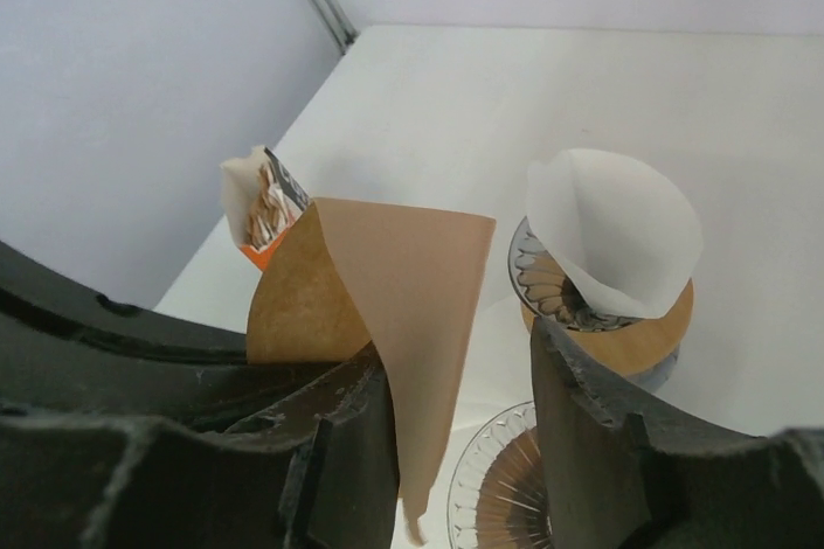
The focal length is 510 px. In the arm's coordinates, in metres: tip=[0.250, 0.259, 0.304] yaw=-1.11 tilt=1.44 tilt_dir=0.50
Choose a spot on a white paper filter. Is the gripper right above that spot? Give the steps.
White paper filter: pixel (613, 216)
Going straight down, the gripper lands at: (472, 325)
Offset right in the image: about 0.048 m
Offset up in the image: about 0.133 m
Image right, in the arm's axes = (cos(yaw), sin(yaw)) = (cos(-1.11), sin(-1.11)) = (0.445, -0.896)
Image up, in the arm's axes = (-sin(yaw), cos(yaw)) = (0.896, 0.445)
Move = offset right * image right + offset up * image up = 0.048 * (0.445, -0.896) + 0.133 * (0.896, 0.445) = (0.141, 0.016) m
New position = tip + move = (0.250, 0.259) + (0.141, 0.016) = (0.391, 0.275) m
Length of the move = sqrt(0.141^2 + 0.016^2) = 0.142 m
Lined up (within 0.02 m)? 0.142 >= 0.02, so no
